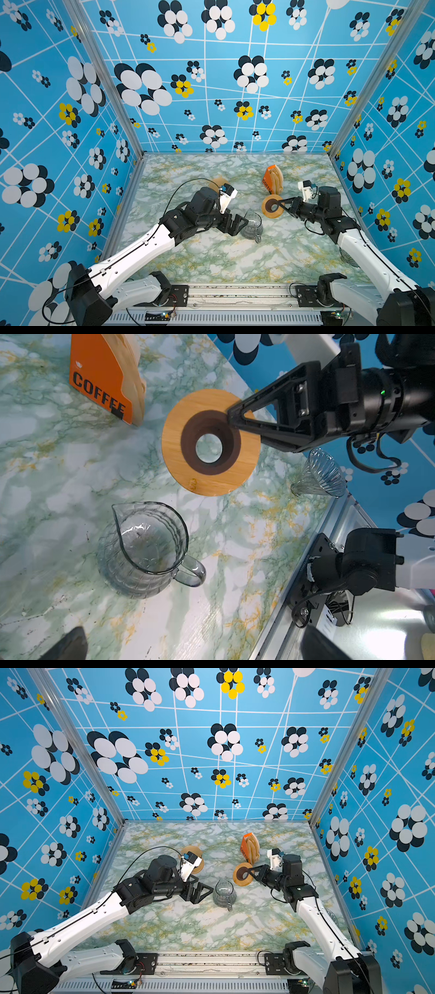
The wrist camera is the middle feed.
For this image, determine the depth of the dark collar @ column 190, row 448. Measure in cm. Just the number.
23.2
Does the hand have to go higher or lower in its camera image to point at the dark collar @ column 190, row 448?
up
